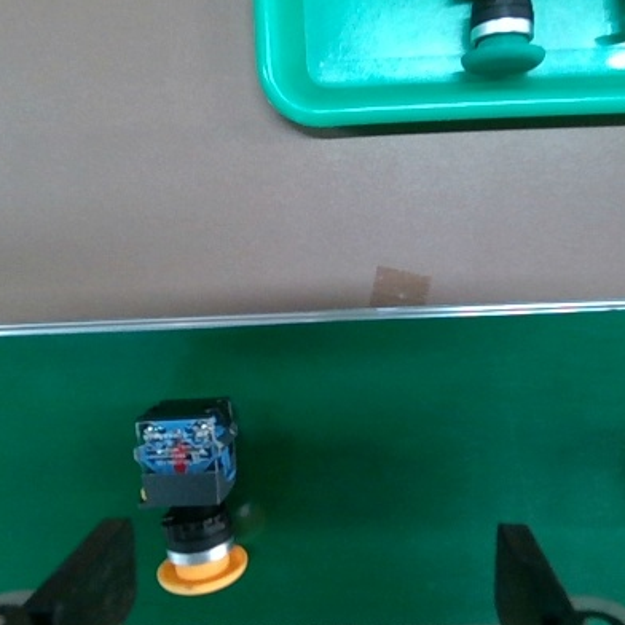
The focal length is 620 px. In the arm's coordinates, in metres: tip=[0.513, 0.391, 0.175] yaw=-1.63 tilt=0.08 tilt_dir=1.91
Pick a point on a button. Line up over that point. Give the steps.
Button: pixel (190, 483)
Spot straight below the gripper: (351, 415)
Offset right in the picture ≈ -0.063 m
Offset up in the picture ≈ -0.019 m
Picture right, in the arm's axes = (cos(yaw), sin(yaw)) = (cos(-1.63), sin(-1.63)) = (-0.059, -0.998)
Picture up, in the arm's axes = (-sin(yaw), cos(yaw)) = (0.998, -0.059)
Move = offset right × picture right + offset up × picture up = -0.063 × (-0.059, -0.998) + (-0.019) × (0.998, -0.059) = (-0.015, 0.064) m
New position = tip + move = (0.513, 0.391) + (-0.015, 0.064) = (0.498, 0.455) m
Length of the move = √((-0.015)² + 0.064²) = 0.066 m
Lined up already (within 0.02 m)? 0.066 ≥ 0.02, so no
